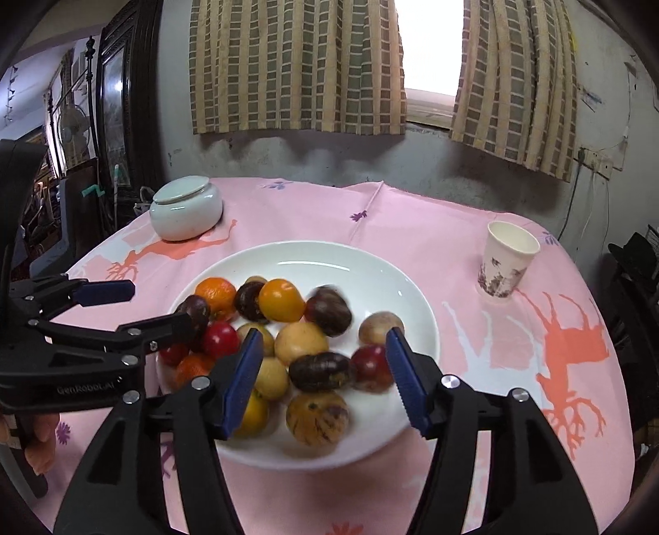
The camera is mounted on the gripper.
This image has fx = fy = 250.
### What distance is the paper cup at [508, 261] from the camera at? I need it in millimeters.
I'd estimate 225 millimeters.

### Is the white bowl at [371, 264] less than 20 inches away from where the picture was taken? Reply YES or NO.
YES.

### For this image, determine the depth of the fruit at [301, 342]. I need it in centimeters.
Approximately 18.9 centimeters.

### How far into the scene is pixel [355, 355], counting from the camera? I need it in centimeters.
It's 17.8 centimeters away.

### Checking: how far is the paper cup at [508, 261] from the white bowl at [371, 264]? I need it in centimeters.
It's about 15.9 centimeters.

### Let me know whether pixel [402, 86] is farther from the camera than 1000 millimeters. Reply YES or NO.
NO.

